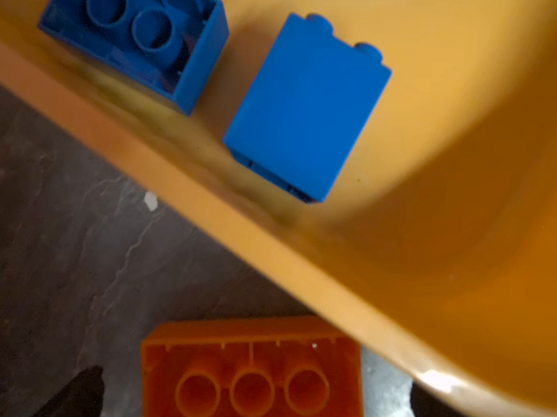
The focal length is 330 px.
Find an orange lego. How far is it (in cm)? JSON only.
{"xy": [252, 387], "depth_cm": 10.0}
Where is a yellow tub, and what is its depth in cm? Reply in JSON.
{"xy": [511, 247], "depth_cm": 11.0}
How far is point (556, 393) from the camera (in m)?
0.057
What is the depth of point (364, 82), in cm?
8.8
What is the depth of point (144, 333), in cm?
11.9
